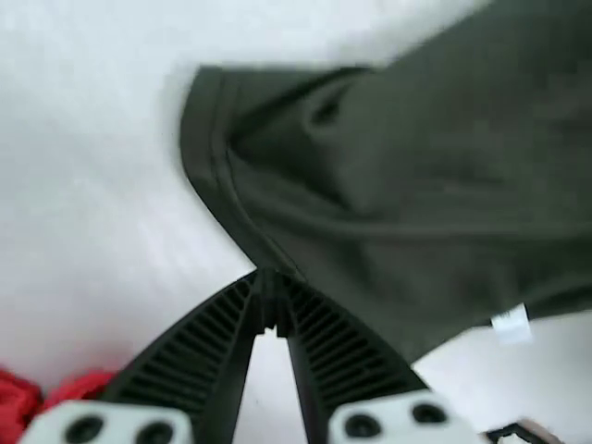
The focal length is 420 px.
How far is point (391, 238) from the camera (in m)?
0.188
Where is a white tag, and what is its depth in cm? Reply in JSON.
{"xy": [511, 324], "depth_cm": 22.1}
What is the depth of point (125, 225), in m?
0.192
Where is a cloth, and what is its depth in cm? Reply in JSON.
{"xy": [418, 187], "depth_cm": 18.2}
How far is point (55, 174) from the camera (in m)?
0.180
